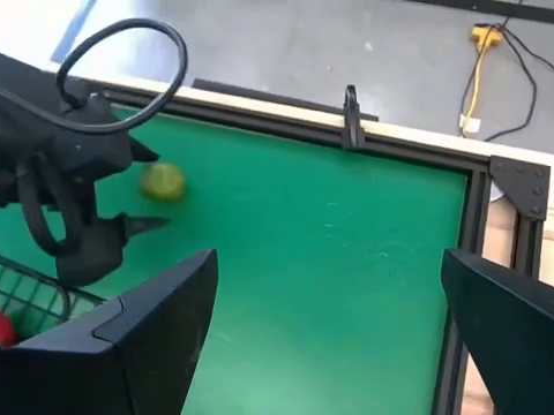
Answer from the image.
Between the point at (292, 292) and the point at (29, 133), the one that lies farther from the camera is the point at (292, 292).
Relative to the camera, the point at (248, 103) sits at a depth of 0.461 metres.
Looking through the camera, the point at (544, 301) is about 0.070 metres away.
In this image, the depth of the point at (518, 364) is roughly 0.074 metres.
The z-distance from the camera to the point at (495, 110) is 1.280 metres.
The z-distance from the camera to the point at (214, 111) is 0.462 metres.
